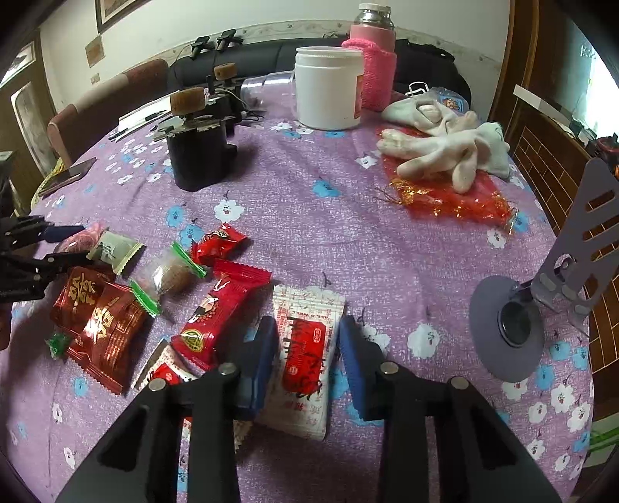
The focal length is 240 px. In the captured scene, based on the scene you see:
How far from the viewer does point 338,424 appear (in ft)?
0.314

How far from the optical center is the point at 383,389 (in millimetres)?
65

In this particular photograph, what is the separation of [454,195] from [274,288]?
163 millimetres

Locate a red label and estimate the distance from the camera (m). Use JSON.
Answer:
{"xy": [306, 360], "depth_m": 0.101}

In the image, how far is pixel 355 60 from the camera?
0.191 m

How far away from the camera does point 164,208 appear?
0.608 ft

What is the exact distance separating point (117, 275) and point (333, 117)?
0.914 ft

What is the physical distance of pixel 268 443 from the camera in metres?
0.091

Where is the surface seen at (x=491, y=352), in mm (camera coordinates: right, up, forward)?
(117, -59, 109)

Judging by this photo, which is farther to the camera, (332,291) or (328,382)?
(332,291)

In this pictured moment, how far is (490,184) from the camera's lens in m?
0.175

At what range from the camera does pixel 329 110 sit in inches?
9.45

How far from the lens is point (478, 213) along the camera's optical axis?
15.4 centimetres

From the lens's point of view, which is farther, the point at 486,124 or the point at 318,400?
the point at 486,124

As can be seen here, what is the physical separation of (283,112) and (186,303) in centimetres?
29.1

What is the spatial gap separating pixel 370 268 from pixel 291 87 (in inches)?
10.26

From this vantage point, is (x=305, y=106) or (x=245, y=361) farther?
(x=305, y=106)

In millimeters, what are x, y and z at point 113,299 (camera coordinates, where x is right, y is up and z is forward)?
(-130, -26, 118)
